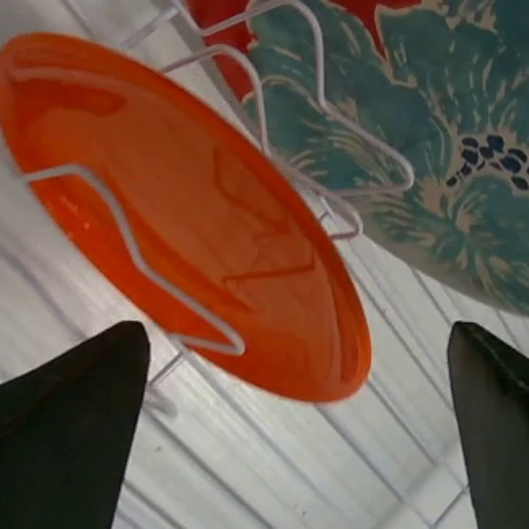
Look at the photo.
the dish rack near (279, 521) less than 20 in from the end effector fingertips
yep
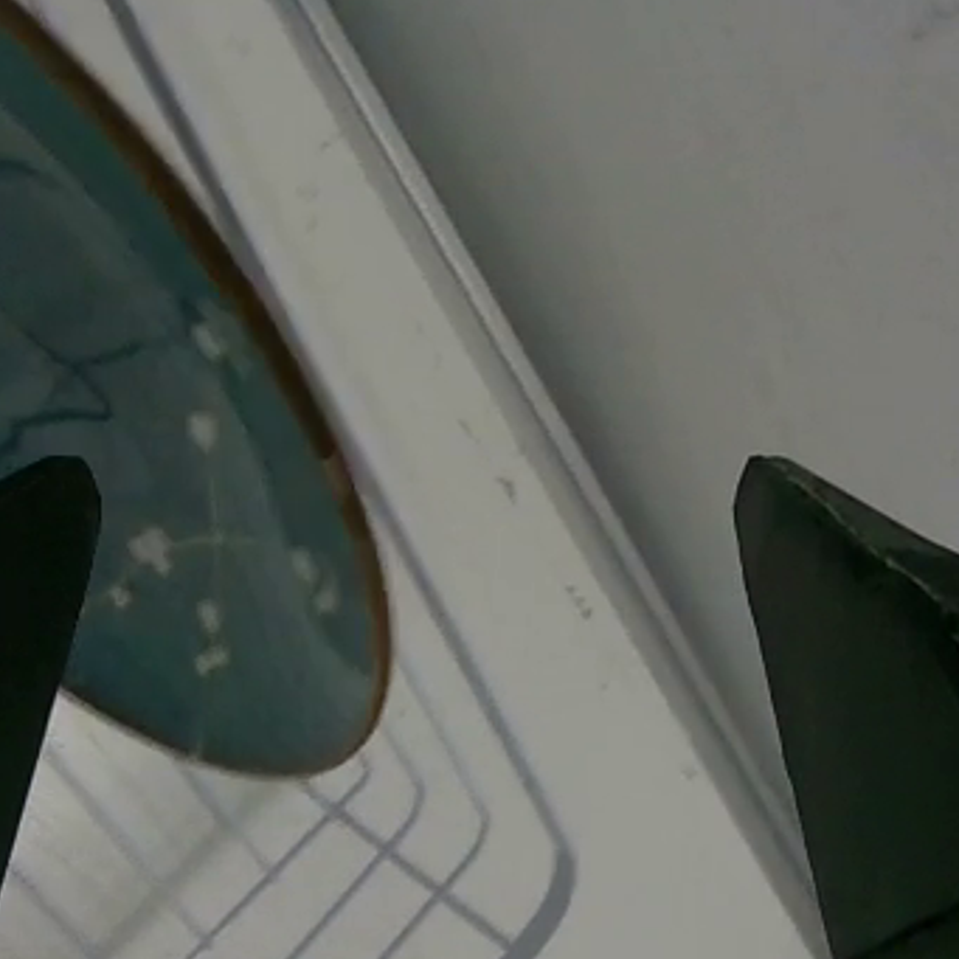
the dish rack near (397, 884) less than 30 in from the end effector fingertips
yep
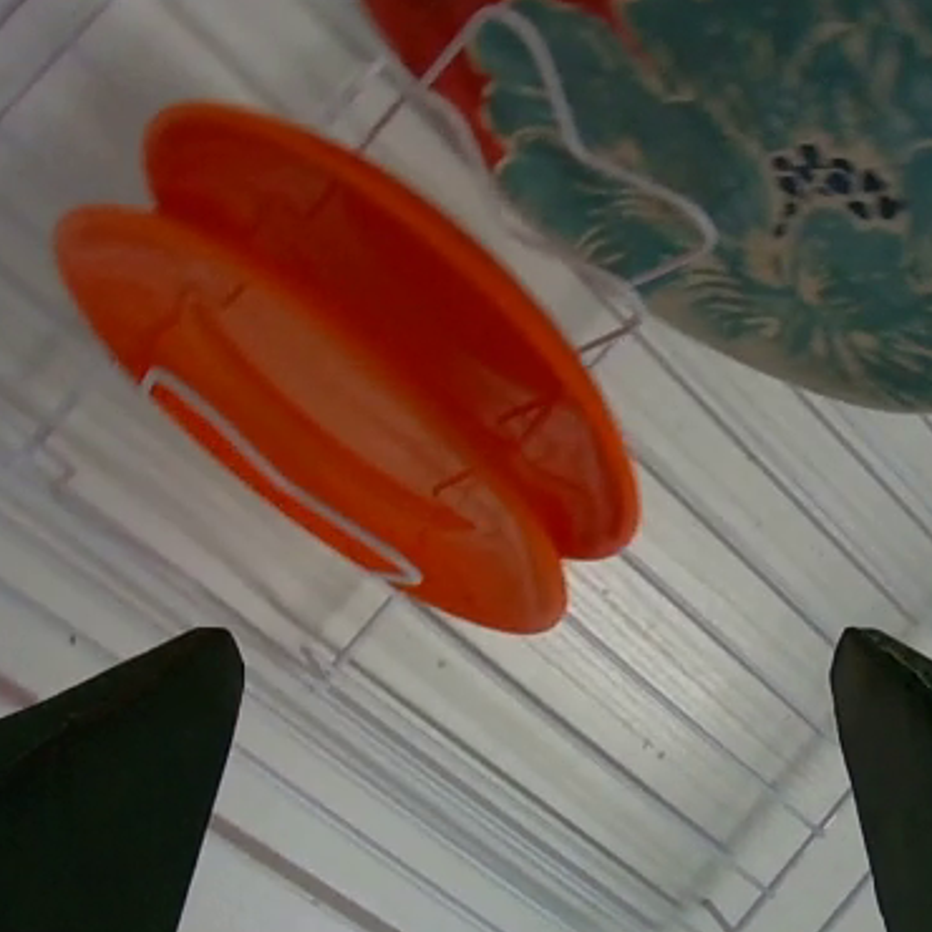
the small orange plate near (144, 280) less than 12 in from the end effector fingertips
yep
